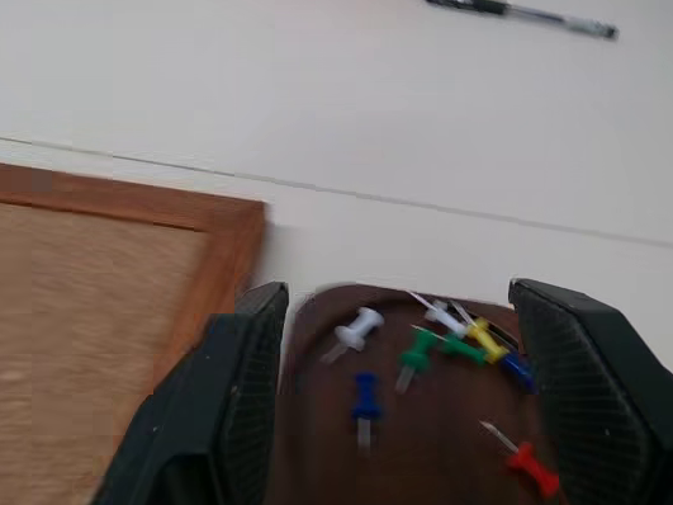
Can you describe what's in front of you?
I'm looking down at a white surface with a dark brown tray holding several colourful push pins. To the left is a wooden-framed board that looks like cork, and a pen lies near the top. My two black gripper fingers are visible on either side of the tray.
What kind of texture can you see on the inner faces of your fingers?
The inner faces of my black fingers have fine ridges.
Give me the depth of the tray @ <439, 480>. (Unit: cm) Format: JSON
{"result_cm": 13.8}
Which one is deeper in the image, the surface at <23, 482> or the surface at <635, 448>? Format: JSON
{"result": "surface at <23, 482>"}
Distance of the surface at <15, 501> relative to the tray @ <439, 480> in cm? Format: JSON
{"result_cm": 10.8}
How much extra depth does the surface at <439, 22> have over the surface at <461, 480> in cm? Format: JSON
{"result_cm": 23.2}
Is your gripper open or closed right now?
My gripper is open, with a wide gap between its two black fingers.
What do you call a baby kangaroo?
A joey.
